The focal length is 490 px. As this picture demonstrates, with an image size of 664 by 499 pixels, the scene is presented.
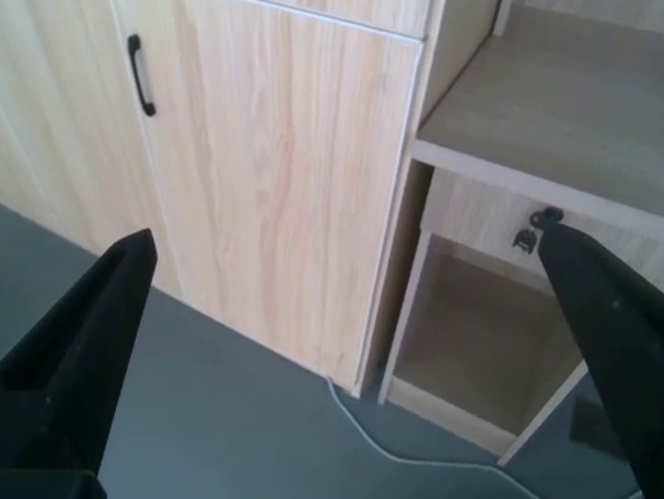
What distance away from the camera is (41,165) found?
1010 mm

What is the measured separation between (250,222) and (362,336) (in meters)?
0.277

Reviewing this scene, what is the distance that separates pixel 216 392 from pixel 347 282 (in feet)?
1.502

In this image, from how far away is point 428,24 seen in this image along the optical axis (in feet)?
1.625

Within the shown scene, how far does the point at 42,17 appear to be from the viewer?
0.720 m

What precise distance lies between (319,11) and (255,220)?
1.163 ft

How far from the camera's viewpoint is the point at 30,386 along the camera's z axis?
8.1cm

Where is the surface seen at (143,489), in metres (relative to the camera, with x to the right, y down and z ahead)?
(-0.365, 0.466, 0.921)

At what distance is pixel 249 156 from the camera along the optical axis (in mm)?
705

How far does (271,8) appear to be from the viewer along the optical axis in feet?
1.796

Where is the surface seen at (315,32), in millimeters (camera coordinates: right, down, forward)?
(-18, -235, 544)

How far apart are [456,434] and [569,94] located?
27.09 inches

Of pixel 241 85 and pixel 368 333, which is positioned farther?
pixel 368 333

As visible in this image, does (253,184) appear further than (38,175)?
No

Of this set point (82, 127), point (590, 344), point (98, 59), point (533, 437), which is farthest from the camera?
point (533, 437)

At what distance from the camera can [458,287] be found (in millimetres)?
1119

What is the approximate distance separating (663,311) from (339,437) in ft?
3.231

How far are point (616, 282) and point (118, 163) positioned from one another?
895 millimetres

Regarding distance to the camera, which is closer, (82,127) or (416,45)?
(416,45)

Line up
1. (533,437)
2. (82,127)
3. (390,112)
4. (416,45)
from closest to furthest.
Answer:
1. (416,45)
2. (390,112)
3. (82,127)
4. (533,437)

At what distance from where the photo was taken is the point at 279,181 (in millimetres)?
710

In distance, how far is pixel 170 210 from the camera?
34.84 inches

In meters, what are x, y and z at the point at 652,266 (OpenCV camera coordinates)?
(0.347, 0.019, 0.558)
